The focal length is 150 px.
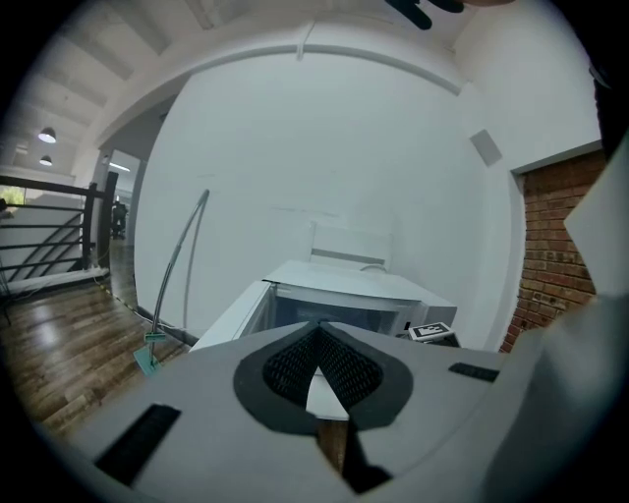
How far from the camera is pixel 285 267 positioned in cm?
43.2

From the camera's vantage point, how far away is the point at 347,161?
23.86 inches

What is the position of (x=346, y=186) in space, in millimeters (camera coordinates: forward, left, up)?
(611, -130, 276)

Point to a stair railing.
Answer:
(49, 227)

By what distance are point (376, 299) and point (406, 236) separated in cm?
45.5

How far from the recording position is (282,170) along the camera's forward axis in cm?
61.6

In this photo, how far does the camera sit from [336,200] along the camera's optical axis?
61.5 cm

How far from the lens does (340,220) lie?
0.617m

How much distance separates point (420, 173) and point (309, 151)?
1.801ft

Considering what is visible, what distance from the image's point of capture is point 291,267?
446 millimetres

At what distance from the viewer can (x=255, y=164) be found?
616mm

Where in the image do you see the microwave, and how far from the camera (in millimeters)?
(344,290), 303 millimeters

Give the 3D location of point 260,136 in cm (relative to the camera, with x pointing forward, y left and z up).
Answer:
(60.7, 27.7, 56.5)

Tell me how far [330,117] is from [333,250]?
26.11 inches

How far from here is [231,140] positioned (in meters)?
0.610

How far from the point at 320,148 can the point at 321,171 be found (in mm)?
118
